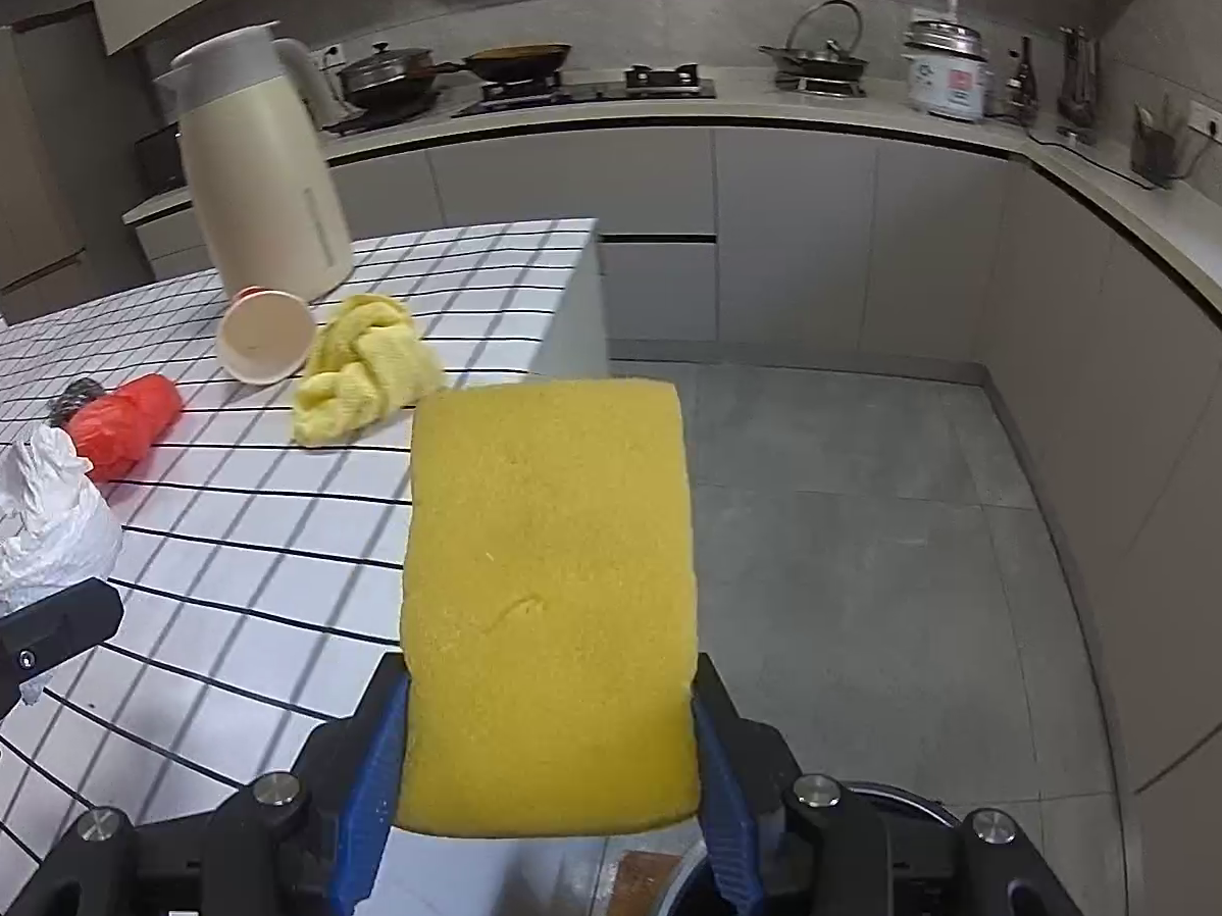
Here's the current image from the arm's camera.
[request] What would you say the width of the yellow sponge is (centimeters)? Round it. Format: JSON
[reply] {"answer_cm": 6}
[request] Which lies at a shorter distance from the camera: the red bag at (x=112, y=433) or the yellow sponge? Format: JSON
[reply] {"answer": "yellow sponge"}
